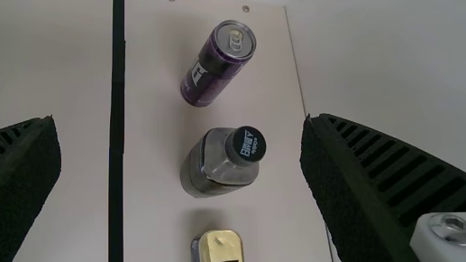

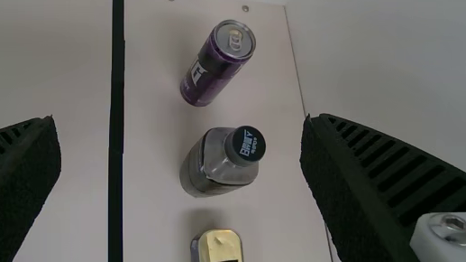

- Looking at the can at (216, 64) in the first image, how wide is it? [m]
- about 0.054 meters
